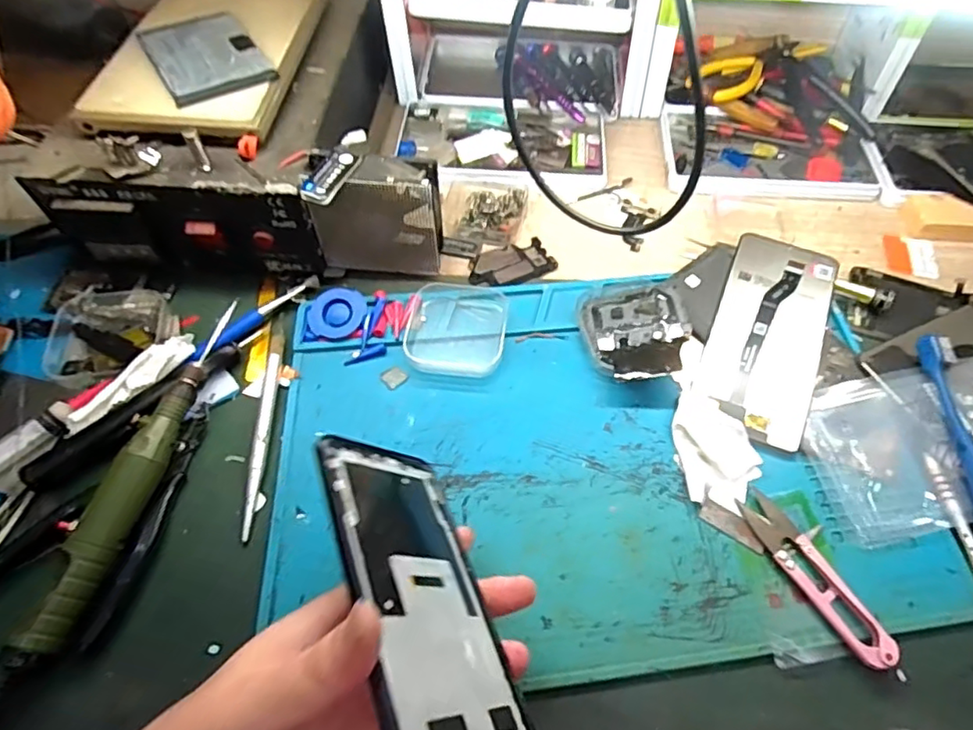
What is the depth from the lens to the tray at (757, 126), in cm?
54.4
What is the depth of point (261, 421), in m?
0.363
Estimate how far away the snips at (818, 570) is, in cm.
32.3
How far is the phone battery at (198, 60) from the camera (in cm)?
39.6
